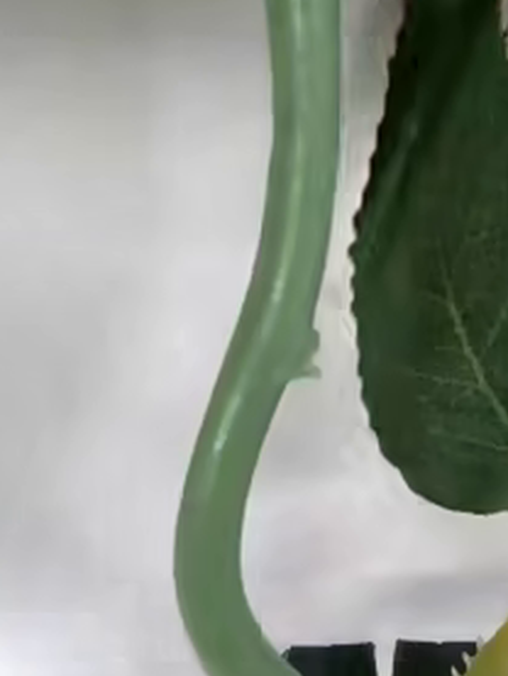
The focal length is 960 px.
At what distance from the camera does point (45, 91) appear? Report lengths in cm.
9.6 cm.
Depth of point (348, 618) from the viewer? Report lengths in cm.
12.1 cm.
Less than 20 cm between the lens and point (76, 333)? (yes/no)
Yes.
